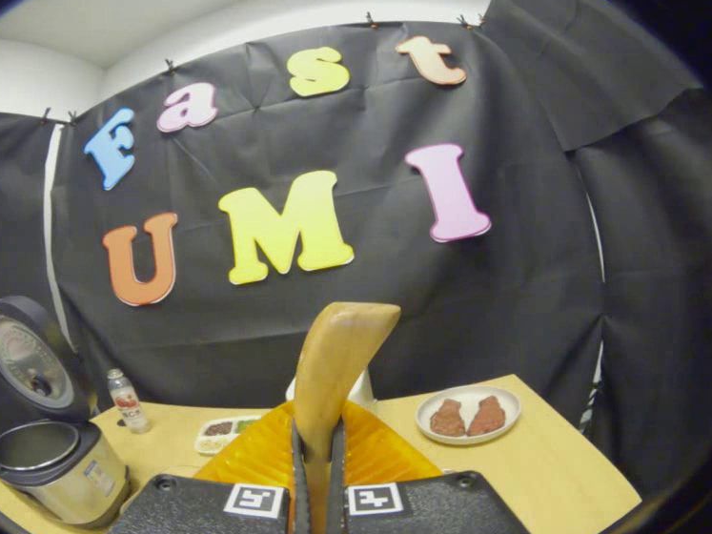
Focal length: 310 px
Question: Please report the distance between the lens and the spot at pixel (291, 334).
Answer: 80.2 centimetres.

Question: What depth would a depth sensor at the camera report for the spot at pixel (367, 89)?
Answer: 84.6 centimetres.

Question: What is the depth value of the spot at pixel (474, 306)?
Answer: 79.8 centimetres.

Question: How far do you reckon the spot at pixel (143, 105) is from the spot at pixel (350, 52)?
Answer: 80.8 centimetres.

Question: Where along the depth axis is the spot at pixel (494, 77), counting from the camera?
Answer: 80.1 centimetres.

